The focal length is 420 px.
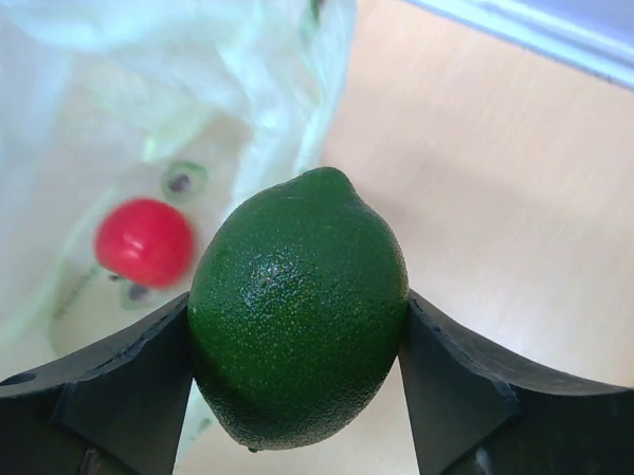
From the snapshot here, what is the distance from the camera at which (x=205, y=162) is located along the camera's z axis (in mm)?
403

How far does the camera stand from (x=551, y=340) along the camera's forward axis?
1.031 feet

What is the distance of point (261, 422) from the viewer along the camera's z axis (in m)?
0.116

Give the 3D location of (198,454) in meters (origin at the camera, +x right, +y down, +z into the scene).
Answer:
(-0.102, 0.187, 0.354)

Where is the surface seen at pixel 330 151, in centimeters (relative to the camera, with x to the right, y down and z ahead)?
(1.2, -7.8, 38.1)

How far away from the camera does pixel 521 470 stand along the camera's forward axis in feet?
0.208

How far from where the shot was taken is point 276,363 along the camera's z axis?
4.35 inches

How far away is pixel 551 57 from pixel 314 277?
35.6 cm

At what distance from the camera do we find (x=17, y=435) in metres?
0.056

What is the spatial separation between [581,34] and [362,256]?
361 mm

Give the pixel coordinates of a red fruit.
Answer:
(143, 241)

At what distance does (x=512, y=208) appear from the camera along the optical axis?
0.338 metres

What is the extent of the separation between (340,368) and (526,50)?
362 mm

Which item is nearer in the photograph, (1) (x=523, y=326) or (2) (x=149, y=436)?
(2) (x=149, y=436)

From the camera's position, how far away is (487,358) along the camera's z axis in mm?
84

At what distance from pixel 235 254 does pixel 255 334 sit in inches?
0.91

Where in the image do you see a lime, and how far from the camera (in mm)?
[299, 307], 111 mm

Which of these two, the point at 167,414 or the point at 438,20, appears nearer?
the point at 167,414

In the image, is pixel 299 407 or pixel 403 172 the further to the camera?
pixel 403 172
